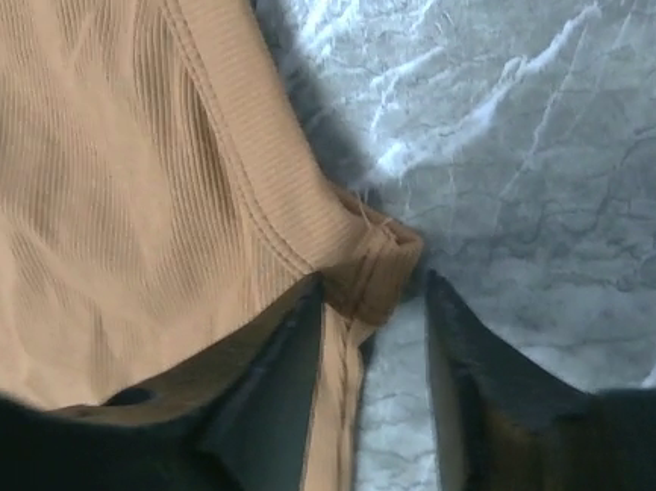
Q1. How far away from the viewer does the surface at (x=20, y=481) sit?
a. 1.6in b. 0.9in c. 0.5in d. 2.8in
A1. a

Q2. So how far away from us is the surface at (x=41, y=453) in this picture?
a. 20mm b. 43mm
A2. b

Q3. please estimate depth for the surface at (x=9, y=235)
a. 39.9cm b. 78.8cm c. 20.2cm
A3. c

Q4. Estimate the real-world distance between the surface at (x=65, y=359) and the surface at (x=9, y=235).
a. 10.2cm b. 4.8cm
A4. b

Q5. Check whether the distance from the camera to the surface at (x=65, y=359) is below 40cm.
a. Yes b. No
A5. a

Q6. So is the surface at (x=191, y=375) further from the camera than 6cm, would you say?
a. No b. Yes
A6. b

